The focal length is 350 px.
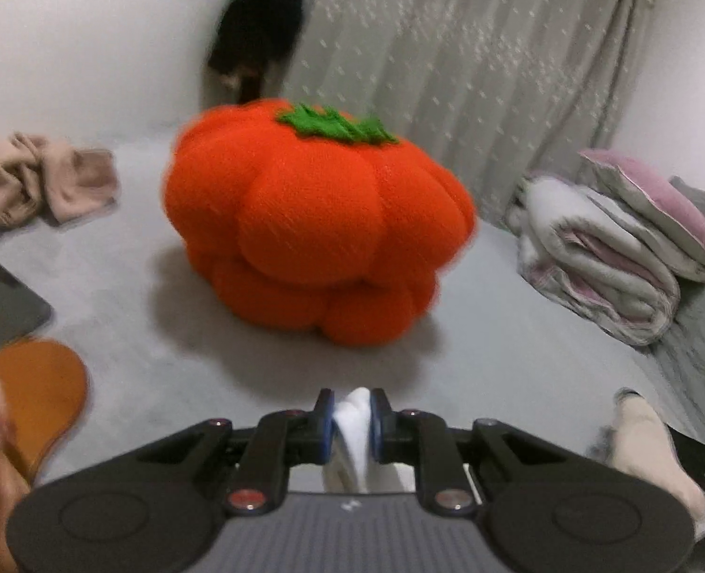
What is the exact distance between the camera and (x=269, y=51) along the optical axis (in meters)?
1.701

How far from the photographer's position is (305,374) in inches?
13.91

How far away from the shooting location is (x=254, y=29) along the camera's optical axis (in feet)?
5.201

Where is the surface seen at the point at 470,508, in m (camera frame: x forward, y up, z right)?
(0.054, -0.041, 0.022)

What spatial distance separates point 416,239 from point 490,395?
0.243m

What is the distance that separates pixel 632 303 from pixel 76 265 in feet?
3.811

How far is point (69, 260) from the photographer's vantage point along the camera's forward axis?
1.206ft

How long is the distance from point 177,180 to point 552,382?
568mm

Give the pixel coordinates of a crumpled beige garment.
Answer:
(42, 183)

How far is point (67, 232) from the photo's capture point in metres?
0.413

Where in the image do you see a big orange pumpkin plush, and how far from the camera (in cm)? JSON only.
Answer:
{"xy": [316, 221], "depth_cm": 26.4}

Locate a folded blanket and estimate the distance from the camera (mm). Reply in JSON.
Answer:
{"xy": [599, 259], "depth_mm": 730}

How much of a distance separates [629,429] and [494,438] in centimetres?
39.7

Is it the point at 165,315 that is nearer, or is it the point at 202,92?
the point at 165,315

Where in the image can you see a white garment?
[353,448]

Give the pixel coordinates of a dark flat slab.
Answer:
[4, 301]

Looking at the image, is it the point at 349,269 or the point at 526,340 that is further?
the point at 526,340

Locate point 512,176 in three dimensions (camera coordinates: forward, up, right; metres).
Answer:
(1.896, 0.668, 0.953)

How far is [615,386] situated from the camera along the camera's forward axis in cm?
53.0

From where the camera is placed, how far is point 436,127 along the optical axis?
1.901 m

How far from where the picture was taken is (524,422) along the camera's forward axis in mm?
382

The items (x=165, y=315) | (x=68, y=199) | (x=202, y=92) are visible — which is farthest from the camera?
(x=202, y=92)
